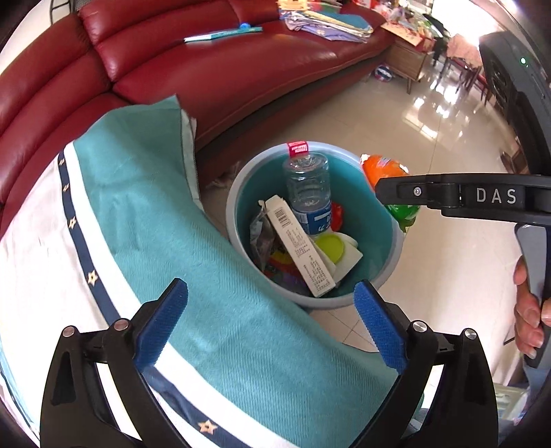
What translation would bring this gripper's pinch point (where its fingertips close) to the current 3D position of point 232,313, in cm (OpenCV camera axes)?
(-2.8, 3.3, 1.8)

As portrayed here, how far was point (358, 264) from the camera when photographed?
0.34 metres

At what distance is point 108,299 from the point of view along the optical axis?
14.7 cm

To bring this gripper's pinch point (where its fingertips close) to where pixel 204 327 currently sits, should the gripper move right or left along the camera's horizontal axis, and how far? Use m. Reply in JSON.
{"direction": "left", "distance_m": 0.050}

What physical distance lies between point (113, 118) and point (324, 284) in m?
0.46

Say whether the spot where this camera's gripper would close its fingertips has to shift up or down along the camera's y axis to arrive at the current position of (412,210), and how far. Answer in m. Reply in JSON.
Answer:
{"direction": "up", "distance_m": 0.045}

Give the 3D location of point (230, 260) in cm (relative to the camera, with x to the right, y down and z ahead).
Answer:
(-3.2, 3.0, 16.8)

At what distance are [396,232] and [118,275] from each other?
0.32 m

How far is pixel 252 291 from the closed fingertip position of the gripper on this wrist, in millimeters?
33

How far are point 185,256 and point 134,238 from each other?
6.0cm

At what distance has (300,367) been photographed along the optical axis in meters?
0.13

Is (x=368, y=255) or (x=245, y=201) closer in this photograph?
(x=245, y=201)

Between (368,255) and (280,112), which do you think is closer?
(368,255)

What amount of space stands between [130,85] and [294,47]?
57.8 cm

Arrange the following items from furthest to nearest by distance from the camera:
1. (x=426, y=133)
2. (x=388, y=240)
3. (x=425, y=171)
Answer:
(x=426, y=133)
(x=425, y=171)
(x=388, y=240)

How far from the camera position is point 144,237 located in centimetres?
17.3

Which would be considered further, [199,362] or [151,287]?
[151,287]

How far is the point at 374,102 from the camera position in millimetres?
1104

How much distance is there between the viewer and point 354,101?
3.540 ft

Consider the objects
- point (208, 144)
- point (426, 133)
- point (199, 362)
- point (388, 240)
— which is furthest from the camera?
point (426, 133)

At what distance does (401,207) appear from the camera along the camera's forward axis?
13.2cm

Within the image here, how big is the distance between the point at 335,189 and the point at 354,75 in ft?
3.30

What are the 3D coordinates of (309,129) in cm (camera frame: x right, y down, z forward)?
(18.7, -44.5, 92.6)

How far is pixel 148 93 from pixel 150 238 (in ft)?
1.58

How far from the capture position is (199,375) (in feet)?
0.41

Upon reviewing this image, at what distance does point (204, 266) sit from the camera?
16.3 centimetres

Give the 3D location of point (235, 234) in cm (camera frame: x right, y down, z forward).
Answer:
(-3.8, 1.2, 23.0)
